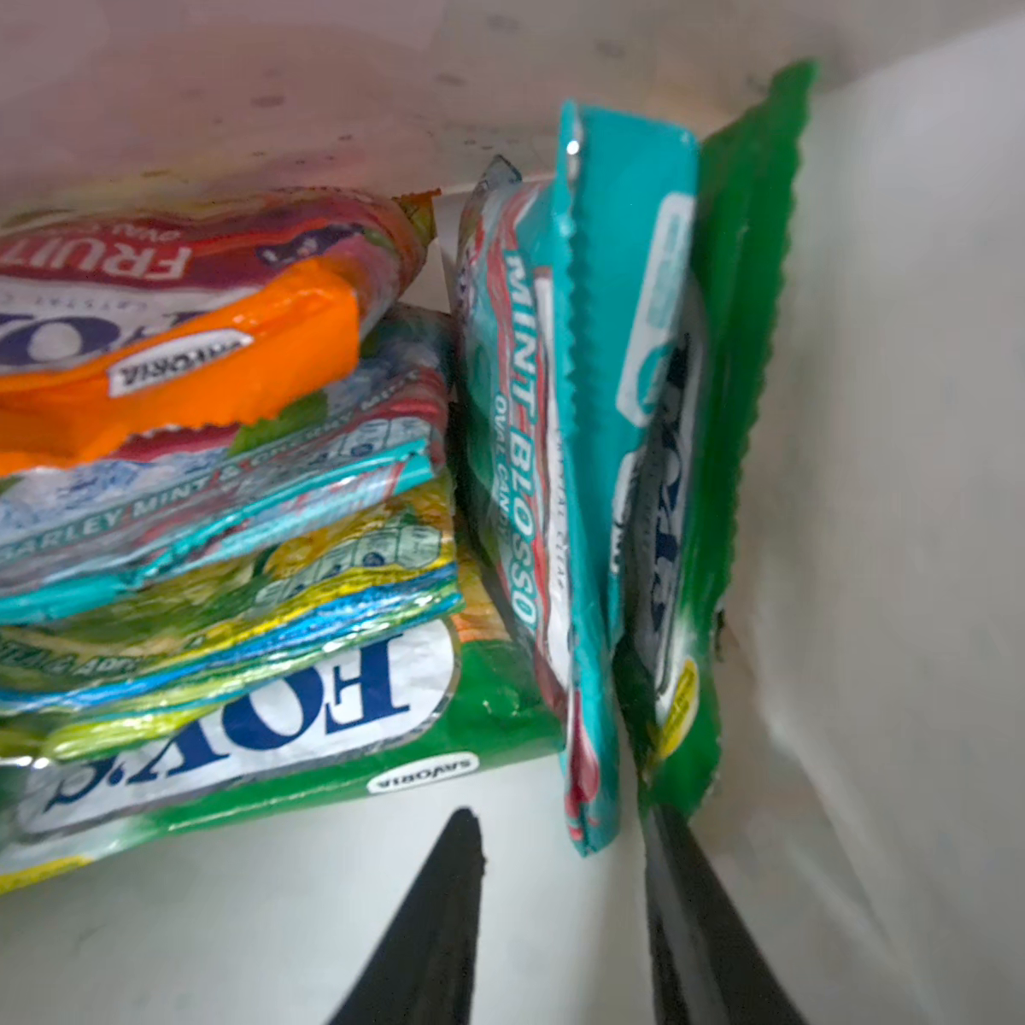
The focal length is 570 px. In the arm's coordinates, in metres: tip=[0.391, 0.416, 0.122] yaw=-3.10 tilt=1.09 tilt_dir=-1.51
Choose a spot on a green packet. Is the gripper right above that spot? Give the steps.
Green packet: pixel (278, 741)
Where the gripper would land: (562, 852)
Offset right in the picture ≈ -0.071 m
Offset up in the picture ≈ 0.026 m
Picture right, in the arm's axes = (cos(yaw), sin(yaw)) = (cos(-3.10), sin(-3.10)) = (-0.999, -0.042)
Picture up, in the arm's axes = (-sin(yaw), cos(yaw)) = (0.042, -0.999)
Move = offset right · picture right + offset up · picture up = -0.071 · (-0.999, -0.042) + 0.026 · (0.042, -0.999) = (0.072, -0.023) m
New position = tip + move = (0.391, 0.416) + (0.072, -0.023) = (0.463, 0.393) m
Length of the move = √(0.072² + (-0.023)²) = 0.076 m
Lined up (within 0.02 m)? 0.076 ≥ 0.02, so no
